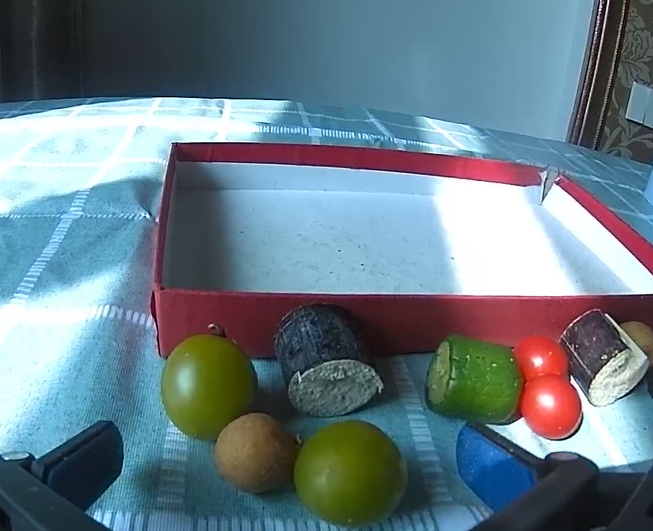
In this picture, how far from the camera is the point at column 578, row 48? approximately 967 mm
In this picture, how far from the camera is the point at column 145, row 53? approximately 1131 mm
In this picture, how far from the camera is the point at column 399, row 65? approximately 1099 mm
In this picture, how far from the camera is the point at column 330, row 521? approximately 133 mm
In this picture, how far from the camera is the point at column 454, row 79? approximately 1095 mm
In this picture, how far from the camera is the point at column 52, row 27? approximately 1031 mm
